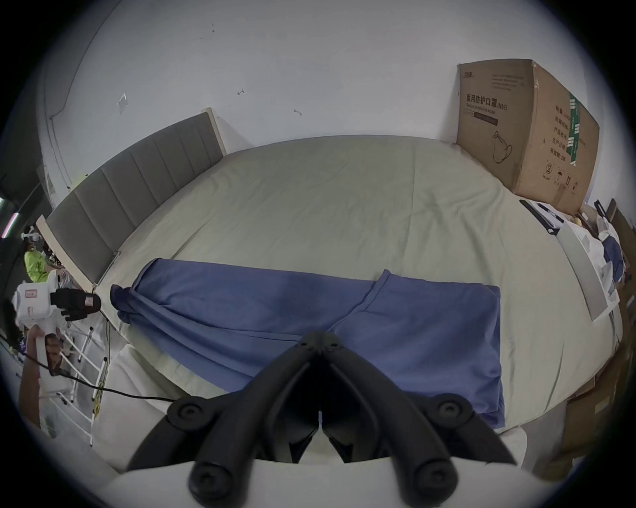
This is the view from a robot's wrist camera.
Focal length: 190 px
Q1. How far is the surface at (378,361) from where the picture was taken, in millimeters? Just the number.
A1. 162

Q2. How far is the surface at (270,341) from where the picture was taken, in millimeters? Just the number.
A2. 203

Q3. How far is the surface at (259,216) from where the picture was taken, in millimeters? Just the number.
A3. 422

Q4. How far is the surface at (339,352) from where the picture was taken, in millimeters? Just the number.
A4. 79

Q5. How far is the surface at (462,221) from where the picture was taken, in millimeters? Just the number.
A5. 314

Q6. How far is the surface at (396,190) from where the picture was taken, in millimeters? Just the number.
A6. 420

